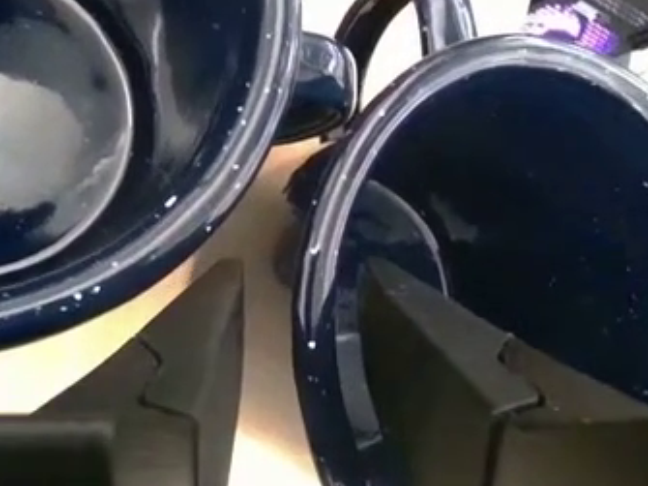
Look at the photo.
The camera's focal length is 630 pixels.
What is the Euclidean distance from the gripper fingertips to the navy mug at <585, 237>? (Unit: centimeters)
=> 7.5
